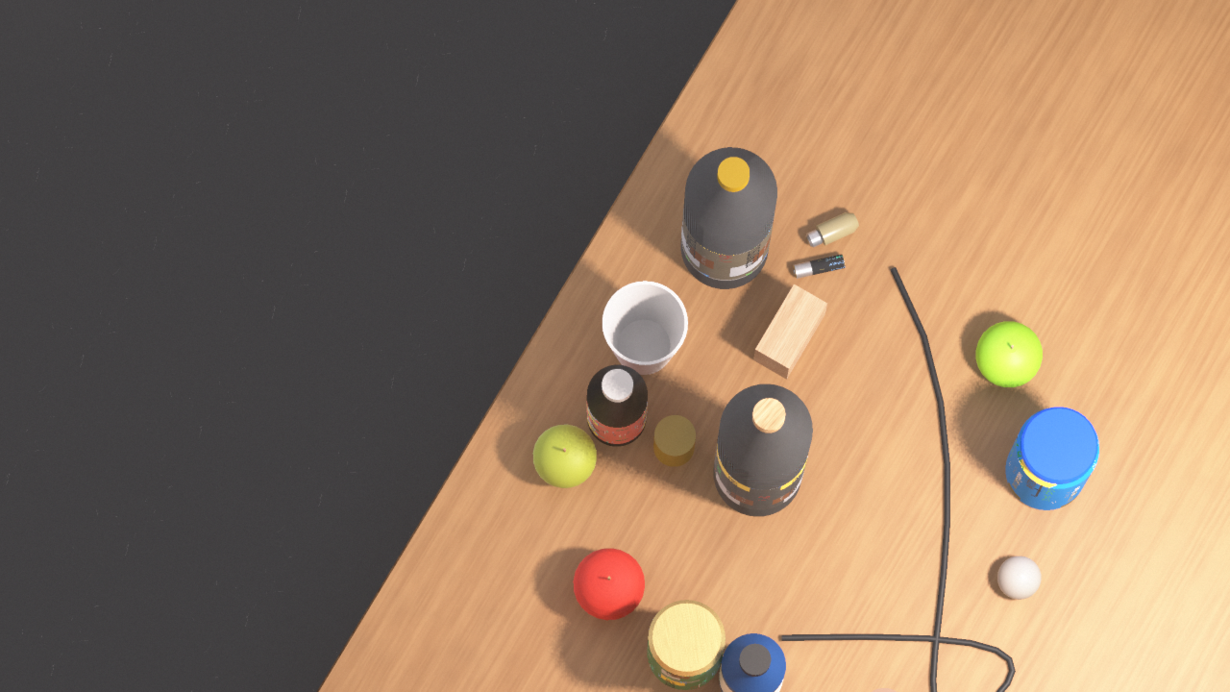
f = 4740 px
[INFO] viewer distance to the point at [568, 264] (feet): 18.0
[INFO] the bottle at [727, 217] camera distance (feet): 14.7
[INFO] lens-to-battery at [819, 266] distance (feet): 15.5
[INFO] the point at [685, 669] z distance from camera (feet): 14.9
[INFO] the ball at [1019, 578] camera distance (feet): 15.2
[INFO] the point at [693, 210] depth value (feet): 14.8
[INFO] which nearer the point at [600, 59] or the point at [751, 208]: point at [751, 208]
